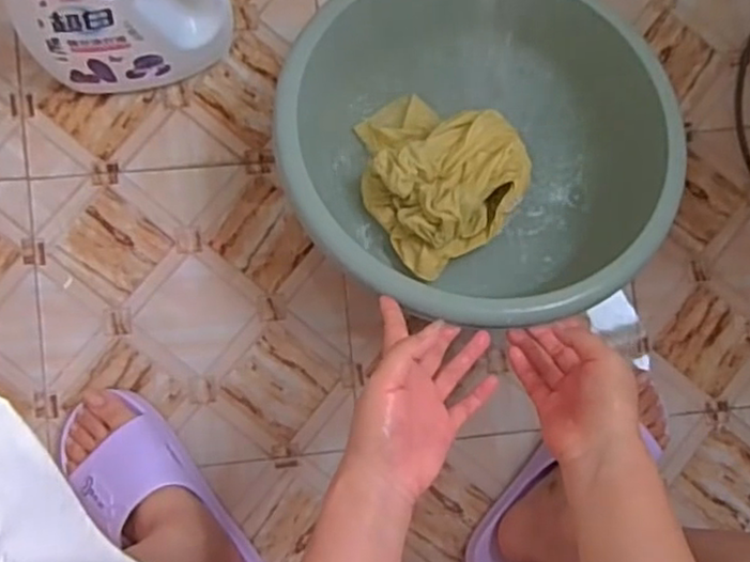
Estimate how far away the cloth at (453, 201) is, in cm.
65.8
